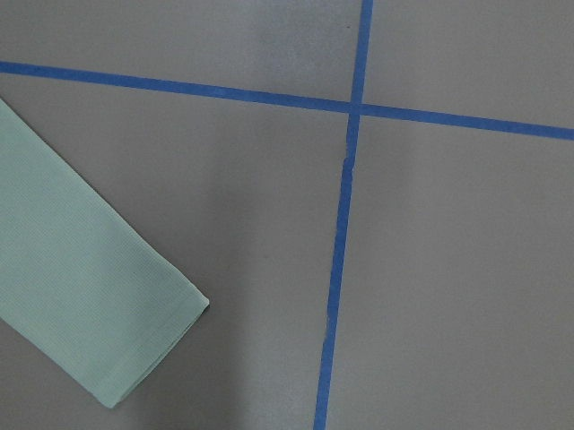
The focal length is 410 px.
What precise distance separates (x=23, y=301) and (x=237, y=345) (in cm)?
18.6

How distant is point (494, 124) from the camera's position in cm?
36.6

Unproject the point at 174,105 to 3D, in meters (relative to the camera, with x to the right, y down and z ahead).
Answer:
(-0.099, -0.095, 0.362)

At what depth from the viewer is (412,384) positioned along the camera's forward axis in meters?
0.356

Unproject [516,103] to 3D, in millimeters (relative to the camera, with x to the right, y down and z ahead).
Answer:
(202, -98, 367)

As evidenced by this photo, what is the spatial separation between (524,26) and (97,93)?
1.258 feet

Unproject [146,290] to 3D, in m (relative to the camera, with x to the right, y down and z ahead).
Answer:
(-0.121, 0.066, 0.355)

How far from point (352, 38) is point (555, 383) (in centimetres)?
35.1

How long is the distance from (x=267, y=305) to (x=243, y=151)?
13.4 centimetres

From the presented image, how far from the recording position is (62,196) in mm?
357

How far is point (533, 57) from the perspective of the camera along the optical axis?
1.212 ft

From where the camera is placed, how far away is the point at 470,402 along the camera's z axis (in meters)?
0.356

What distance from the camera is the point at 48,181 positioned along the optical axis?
357 millimetres

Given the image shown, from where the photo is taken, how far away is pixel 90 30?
364 millimetres

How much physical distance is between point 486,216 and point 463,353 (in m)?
0.121

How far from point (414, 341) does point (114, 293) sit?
0.856 ft

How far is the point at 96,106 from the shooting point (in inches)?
14.22

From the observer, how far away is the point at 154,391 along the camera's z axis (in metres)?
0.352
